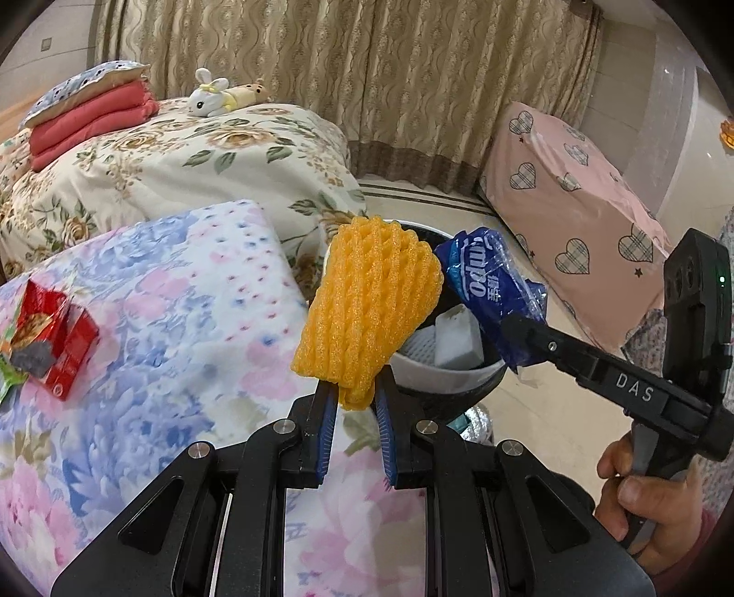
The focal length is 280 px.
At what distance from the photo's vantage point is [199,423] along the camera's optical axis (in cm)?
16.2

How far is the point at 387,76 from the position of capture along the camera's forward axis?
1.274m

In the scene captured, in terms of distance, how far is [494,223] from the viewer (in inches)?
64.40

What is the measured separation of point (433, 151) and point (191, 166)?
157.9 centimetres

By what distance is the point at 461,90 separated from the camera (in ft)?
4.306

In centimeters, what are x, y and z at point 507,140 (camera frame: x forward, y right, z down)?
(139.5, 98.1, -102.3)

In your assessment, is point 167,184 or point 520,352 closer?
point 520,352

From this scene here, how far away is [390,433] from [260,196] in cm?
63.4

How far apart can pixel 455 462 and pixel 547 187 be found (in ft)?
5.338

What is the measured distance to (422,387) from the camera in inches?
7.73

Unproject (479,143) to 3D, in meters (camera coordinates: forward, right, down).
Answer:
(1.566, 0.854, -1.070)

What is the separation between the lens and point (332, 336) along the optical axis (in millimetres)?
99

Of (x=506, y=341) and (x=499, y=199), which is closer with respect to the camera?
(x=506, y=341)

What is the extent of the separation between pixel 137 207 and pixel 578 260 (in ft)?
5.633

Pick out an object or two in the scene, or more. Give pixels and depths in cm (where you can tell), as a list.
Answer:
- pink heart-patterned cover [573, 211]: 102.6 cm
- flowered blanket [175, 331]: 20.8 cm
- floral quilt [192, 157]: 53.3 cm
- wrapper [486, 285]: 17.0 cm
- white-rimmed trash bin [441, 373]: 18.4 cm
- orange foam fruit net [367, 307]

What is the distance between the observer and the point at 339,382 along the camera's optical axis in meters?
0.098

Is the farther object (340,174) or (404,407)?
(340,174)

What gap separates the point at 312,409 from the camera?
0.088m
